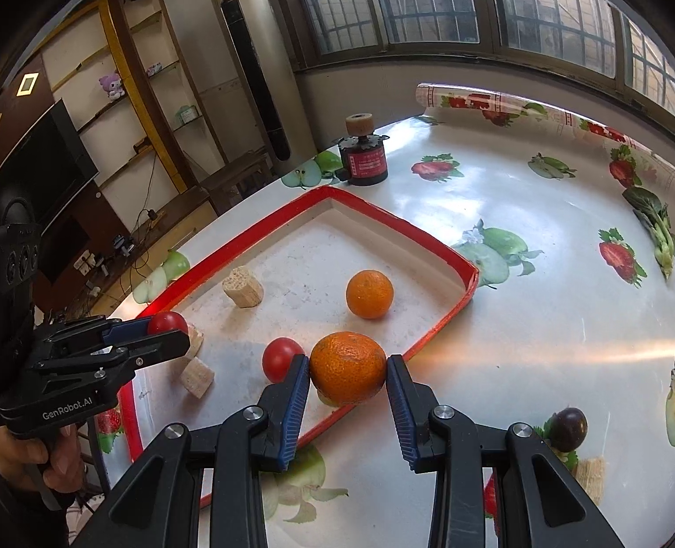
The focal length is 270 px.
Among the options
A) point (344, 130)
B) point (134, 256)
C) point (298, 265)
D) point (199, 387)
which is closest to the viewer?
point (199, 387)

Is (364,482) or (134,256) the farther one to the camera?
(134,256)

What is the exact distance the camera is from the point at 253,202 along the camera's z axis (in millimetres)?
339

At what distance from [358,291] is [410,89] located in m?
1.466

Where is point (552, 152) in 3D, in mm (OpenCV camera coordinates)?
(366, -219, 321)

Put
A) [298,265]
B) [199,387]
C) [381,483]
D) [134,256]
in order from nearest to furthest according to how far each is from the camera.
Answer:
[381,483] < [199,387] < [298,265] < [134,256]

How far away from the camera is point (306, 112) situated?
6.107 ft

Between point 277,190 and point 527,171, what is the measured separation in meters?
0.357

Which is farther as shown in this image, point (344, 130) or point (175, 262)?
point (344, 130)

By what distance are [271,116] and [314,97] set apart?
1.251ft

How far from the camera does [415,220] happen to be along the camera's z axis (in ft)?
0.885

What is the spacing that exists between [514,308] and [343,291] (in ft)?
0.462

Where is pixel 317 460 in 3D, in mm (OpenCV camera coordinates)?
(-13, 117, 141)

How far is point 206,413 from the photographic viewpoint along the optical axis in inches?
6.85

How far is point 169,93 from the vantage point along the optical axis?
1.290 meters

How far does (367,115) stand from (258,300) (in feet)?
0.804

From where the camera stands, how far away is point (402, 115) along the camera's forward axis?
4.413 ft

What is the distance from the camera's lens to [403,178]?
0.333 metres

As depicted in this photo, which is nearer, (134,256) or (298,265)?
(298,265)

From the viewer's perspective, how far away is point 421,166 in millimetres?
346

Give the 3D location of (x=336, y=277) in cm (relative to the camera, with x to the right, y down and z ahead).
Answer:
(-0.1, 0.3, 23.6)

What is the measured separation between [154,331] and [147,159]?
198.4cm

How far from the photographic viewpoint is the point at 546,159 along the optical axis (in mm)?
314
